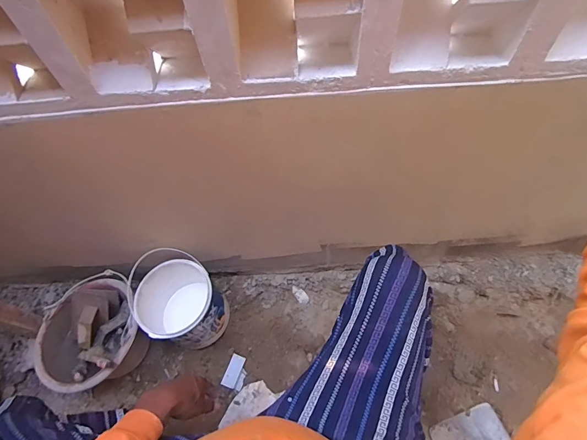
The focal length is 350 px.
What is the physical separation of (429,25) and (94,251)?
111.2cm

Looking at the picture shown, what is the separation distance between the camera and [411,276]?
1.840 ft

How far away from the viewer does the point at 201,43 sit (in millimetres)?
439

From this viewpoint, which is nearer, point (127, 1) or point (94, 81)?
point (127, 1)

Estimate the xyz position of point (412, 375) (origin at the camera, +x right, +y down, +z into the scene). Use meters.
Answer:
(0.177, 0.232, 0.523)

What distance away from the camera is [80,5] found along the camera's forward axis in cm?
44.9

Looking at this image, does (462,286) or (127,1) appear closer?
(127,1)

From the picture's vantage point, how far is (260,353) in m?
0.986

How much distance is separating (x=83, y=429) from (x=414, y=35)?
29.97 inches

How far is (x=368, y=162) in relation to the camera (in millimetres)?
922

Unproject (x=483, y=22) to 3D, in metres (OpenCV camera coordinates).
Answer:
(0.264, -0.276, 0.489)

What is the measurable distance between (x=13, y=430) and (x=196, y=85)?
55.7cm

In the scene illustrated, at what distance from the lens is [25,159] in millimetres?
791

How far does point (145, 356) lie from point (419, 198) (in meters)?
0.821

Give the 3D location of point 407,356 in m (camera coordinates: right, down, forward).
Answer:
(0.169, 0.203, 0.523)

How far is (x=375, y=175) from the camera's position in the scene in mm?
928

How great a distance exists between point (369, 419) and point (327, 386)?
0.072 meters

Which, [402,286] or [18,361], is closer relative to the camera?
[402,286]

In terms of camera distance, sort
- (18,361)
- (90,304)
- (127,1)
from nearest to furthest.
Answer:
(127,1) → (90,304) → (18,361)

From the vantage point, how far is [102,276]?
34.93 inches

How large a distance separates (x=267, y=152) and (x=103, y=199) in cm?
47.2

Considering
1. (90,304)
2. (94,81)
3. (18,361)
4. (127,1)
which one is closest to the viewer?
(127,1)

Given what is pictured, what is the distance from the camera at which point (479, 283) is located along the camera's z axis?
0.976 m
